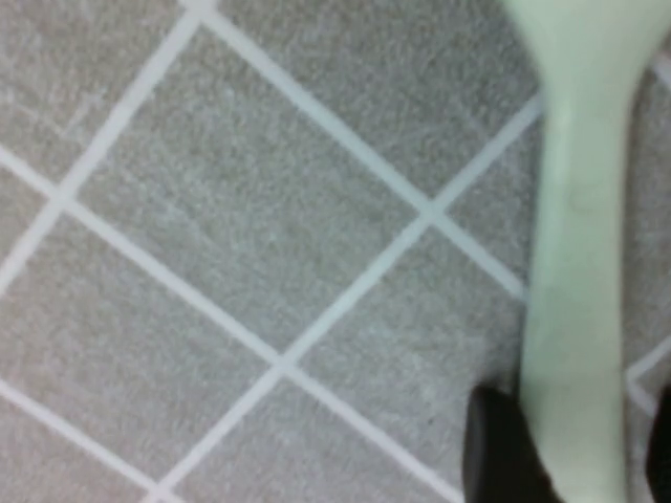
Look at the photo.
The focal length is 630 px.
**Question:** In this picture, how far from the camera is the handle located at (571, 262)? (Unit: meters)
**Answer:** 0.107

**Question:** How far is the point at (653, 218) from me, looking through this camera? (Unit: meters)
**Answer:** 0.109

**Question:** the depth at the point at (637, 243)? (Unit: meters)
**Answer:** 0.110

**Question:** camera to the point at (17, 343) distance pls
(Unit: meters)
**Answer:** 0.119

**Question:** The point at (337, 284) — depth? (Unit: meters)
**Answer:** 0.113

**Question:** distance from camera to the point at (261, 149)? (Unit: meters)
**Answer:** 0.106

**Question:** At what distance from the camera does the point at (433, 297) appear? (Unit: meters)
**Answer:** 0.113

